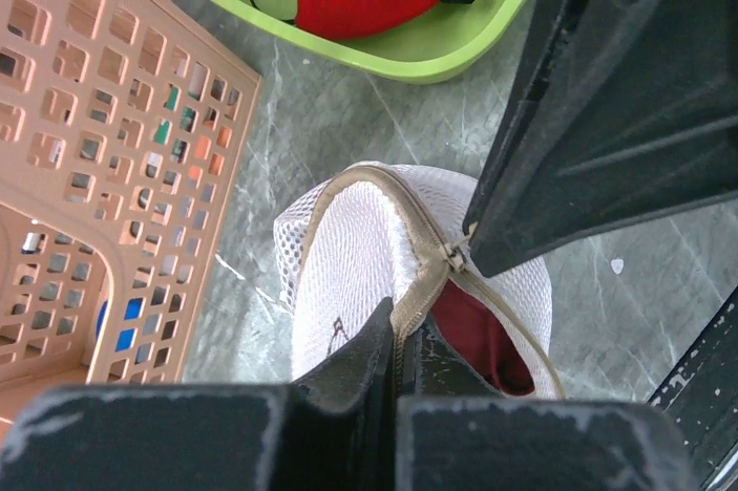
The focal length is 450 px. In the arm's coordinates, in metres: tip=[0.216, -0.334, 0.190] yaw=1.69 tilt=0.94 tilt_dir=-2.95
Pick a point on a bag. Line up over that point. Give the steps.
Bag: at (398, 220)
Going straight down, the gripper lands at: (443, 291)
Error right in the picture ≈ -0.003 m
Error up in the picture ≈ 0.029 m
Picture right, in the arm's axes = (cos(yaw), sin(yaw)) = (cos(1.69), sin(1.69)) = (-0.119, 0.993)
Picture up, in the arm's axes = (-sin(yaw), cos(yaw)) = (-0.993, -0.119)
Move = error right · picture right + error up · picture up = -0.003 · (-0.119, 0.993) + 0.029 · (-0.993, -0.119) = (-0.028, -0.006) m
Target = tip + move = (0.216, -0.334) + (-0.028, -0.006) = (0.188, -0.340) m
Length of the move = √((-0.028)² + (-0.006)²) = 0.029 m
Lined up already (within 0.02 m)? 0.029 ≥ 0.02, so no
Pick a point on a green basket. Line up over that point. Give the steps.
Green basket: at (435, 62)
Going straight down, the gripper lands at: (443, 291)
Error right in the picture ≈ 0.000 m
Error up in the picture ≈ 0.130 m
Picture right, in the arm's axes = (cos(yaw), sin(yaw)) = (cos(1.69), sin(1.69)) = (-0.119, 0.993)
Picture up, in the arm's axes = (-sin(yaw), cos(yaw)) = (-0.993, -0.119)
Move = error right · picture right + error up · picture up = 0.000 · (-0.119, 0.993) + 0.130 · (-0.993, -0.119) = (-0.129, -0.015) m
Target = tip + move = (0.216, -0.334) + (-0.129, -0.015) = (0.087, -0.349) m
Length of the move = √((-0.129)² + (-0.015)²) = 0.130 m
Lined up already (within 0.02 m)? 0.130 ≥ 0.02, so no
